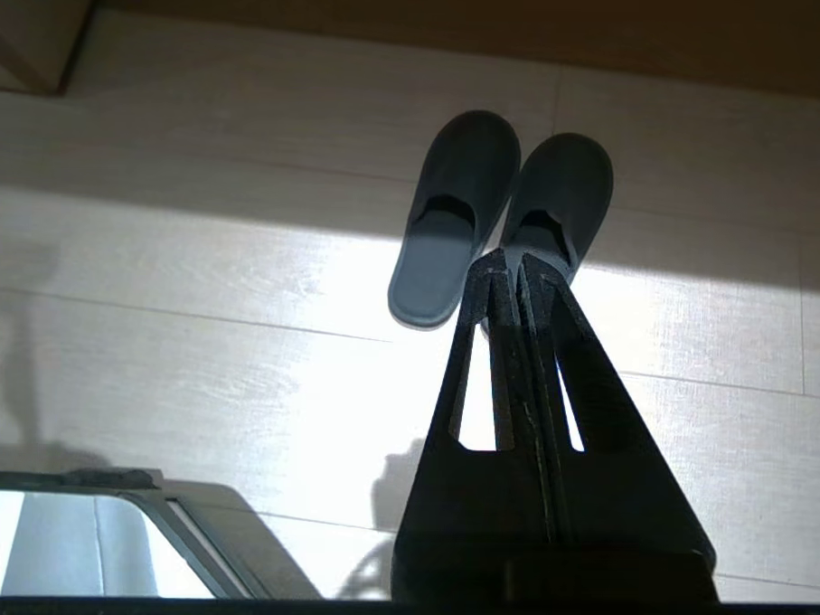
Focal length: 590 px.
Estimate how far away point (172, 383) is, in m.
0.636
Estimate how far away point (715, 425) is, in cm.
63.3
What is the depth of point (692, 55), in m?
0.762
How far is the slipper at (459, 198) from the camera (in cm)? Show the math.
Real size: about 26.9 cm
Edge pixels: (417, 326), (489, 112)
Apparent size = sqrt((489 - 417)^2 + (326 - 112)^2) = 226 px
Distance = focal length * real size / apparent size = 590 * 26.9 / 226 = 70.2 cm
